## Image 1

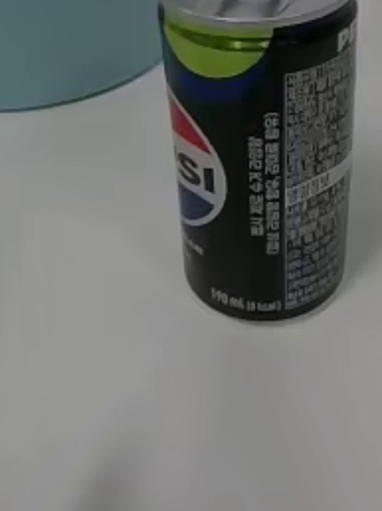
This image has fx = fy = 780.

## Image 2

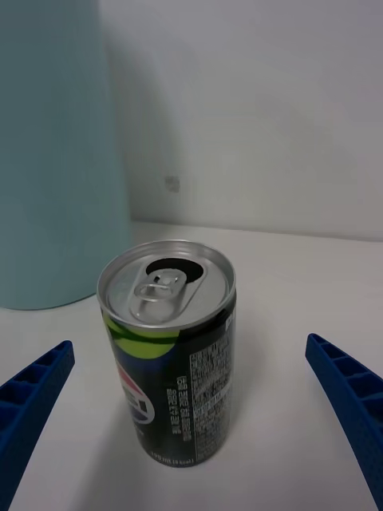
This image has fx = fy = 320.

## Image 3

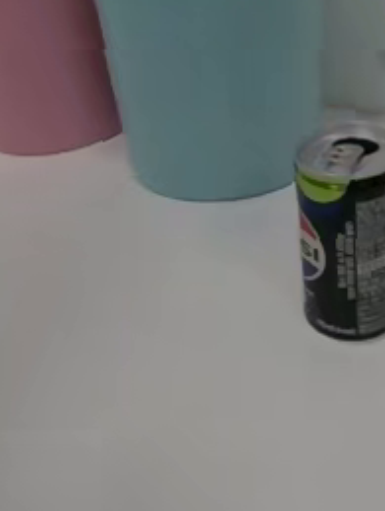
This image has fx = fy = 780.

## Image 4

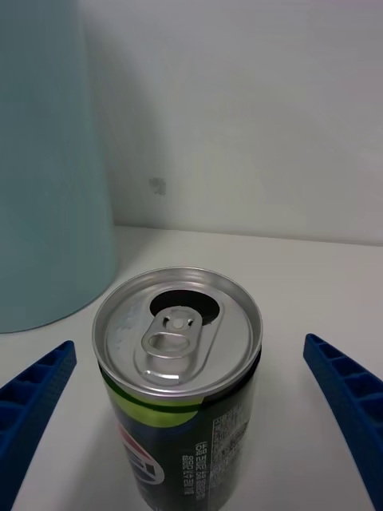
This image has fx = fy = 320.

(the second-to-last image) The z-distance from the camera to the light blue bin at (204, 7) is 449 millimeters.
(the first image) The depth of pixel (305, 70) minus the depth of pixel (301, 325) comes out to -57 millimeters.
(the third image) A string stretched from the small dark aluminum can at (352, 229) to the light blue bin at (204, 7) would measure 173 millimeters.
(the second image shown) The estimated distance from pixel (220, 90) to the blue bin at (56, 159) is 163 millimeters.
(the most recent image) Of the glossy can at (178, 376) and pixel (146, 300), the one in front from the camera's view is the glossy can at (178, 376).
